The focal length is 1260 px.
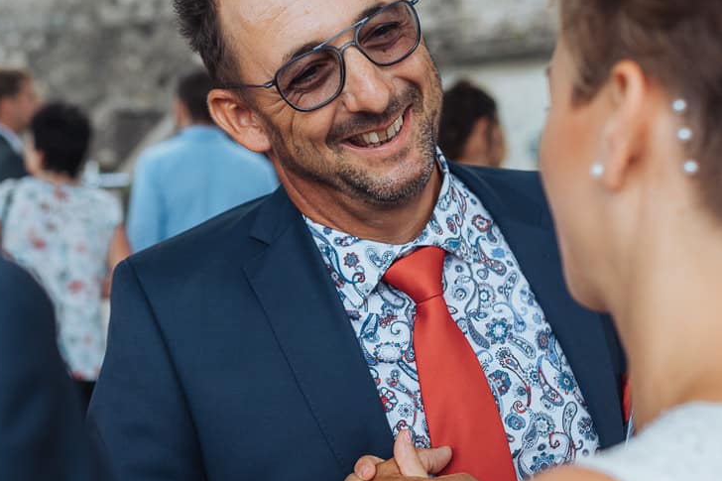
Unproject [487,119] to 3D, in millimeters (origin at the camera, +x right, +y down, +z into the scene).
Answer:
(534, -515, 5439)

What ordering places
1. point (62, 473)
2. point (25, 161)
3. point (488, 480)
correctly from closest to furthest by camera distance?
1. point (62, 473)
2. point (488, 480)
3. point (25, 161)

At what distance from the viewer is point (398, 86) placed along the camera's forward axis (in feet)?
8.12

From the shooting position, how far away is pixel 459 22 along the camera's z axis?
45.0 feet

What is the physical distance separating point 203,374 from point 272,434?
0.58ft

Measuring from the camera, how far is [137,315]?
7.94 feet

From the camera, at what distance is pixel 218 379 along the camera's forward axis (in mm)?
2350

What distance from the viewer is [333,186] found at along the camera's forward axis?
2477 mm

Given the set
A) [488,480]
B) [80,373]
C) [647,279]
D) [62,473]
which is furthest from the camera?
[80,373]

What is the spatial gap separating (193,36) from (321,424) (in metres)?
0.95

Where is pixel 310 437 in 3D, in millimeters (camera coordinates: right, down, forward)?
(-92, 362, 2303)

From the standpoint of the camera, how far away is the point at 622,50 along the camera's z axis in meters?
1.36

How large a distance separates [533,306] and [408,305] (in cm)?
24

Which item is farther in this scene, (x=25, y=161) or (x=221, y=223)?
(x=25, y=161)

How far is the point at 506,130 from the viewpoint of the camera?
12762 mm

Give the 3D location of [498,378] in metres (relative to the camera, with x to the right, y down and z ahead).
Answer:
(0.25, 0.26, 2.36)

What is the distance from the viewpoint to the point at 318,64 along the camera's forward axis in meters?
2.50

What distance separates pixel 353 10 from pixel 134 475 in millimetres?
993

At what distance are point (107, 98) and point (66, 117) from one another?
11.6 metres

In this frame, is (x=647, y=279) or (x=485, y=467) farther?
(x=485, y=467)

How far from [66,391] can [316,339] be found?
50.8 inches

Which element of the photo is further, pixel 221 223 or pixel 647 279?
pixel 221 223

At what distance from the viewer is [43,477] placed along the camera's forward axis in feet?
3.37
